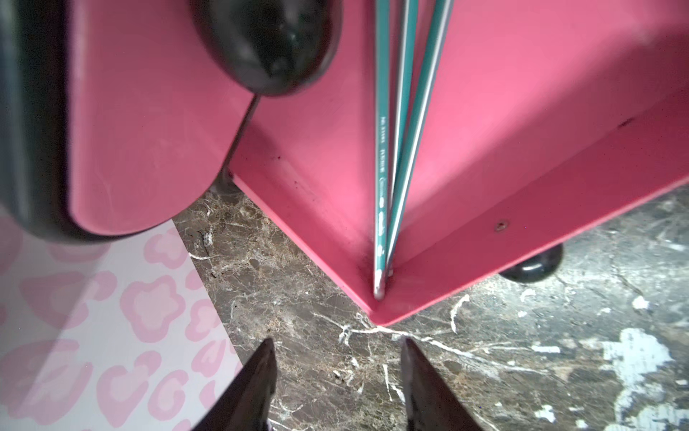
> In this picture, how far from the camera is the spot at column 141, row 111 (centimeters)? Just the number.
6.3
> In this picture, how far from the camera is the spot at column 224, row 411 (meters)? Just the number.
0.060
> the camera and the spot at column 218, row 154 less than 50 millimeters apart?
Nope
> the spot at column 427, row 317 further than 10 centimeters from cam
Yep
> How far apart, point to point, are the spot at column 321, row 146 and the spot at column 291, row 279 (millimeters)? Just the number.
198
